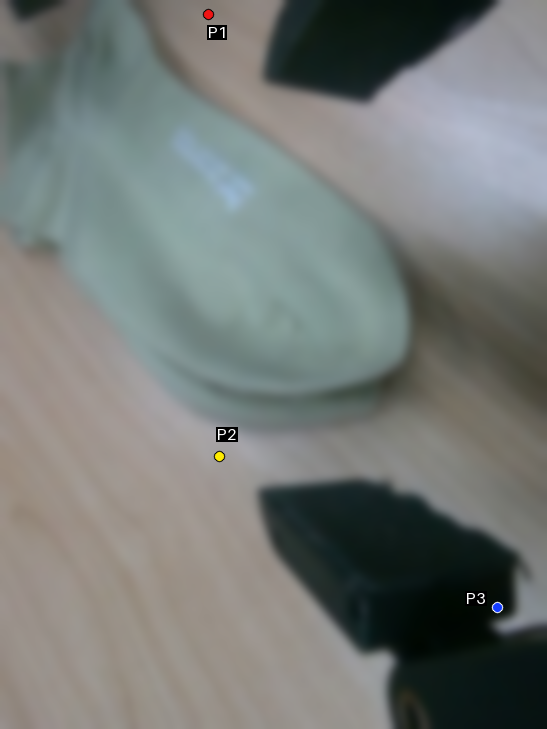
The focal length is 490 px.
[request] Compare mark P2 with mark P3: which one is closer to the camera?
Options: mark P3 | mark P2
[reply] mark P3
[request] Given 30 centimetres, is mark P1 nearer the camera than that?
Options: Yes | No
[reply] Yes
